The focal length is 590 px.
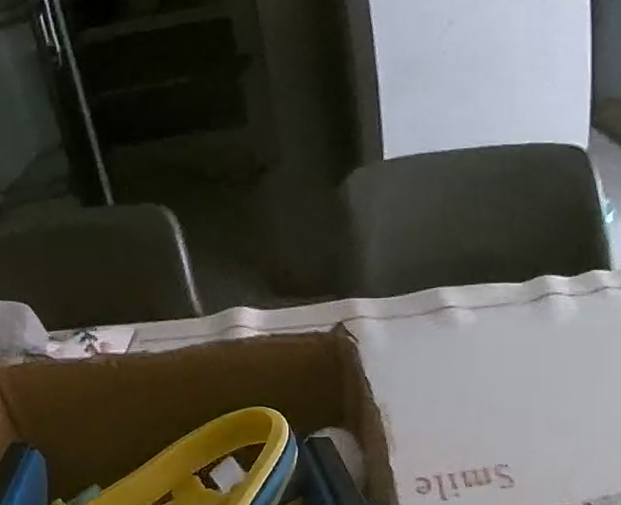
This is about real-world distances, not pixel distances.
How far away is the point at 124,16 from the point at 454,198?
8.747 feet

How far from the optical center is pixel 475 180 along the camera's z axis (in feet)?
2.291

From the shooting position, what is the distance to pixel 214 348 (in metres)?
0.343

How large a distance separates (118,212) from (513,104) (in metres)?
1.131

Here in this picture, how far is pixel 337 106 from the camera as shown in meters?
1.588

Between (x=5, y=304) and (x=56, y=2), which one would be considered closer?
(x=5, y=304)

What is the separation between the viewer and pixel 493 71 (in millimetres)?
1366

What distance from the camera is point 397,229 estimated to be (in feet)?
2.226

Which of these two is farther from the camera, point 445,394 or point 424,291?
point 424,291

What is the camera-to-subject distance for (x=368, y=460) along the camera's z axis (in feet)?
0.958

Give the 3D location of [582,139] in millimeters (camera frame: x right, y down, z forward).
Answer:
(764, -315, 1480)

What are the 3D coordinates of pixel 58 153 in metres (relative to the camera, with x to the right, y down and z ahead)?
(-0.669, -0.279, 1.469)

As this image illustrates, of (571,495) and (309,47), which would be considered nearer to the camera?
(571,495)

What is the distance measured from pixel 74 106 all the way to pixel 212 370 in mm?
1256

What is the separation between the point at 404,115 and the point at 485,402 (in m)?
1.020

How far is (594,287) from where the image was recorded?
2.052 ft

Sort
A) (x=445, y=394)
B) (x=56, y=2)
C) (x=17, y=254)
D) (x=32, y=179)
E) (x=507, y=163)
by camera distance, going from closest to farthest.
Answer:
(x=445, y=394), (x=17, y=254), (x=507, y=163), (x=56, y=2), (x=32, y=179)

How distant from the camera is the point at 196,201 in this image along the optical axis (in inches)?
99.64

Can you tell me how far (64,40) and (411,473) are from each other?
1.310 m

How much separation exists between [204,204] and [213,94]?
0.862 metres

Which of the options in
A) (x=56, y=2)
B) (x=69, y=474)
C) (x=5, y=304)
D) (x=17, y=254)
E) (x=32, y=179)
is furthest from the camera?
(x=32, y=179)

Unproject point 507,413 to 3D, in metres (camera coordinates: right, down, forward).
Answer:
(0.177, 0.133, 0.480)

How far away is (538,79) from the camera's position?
54.62 inches
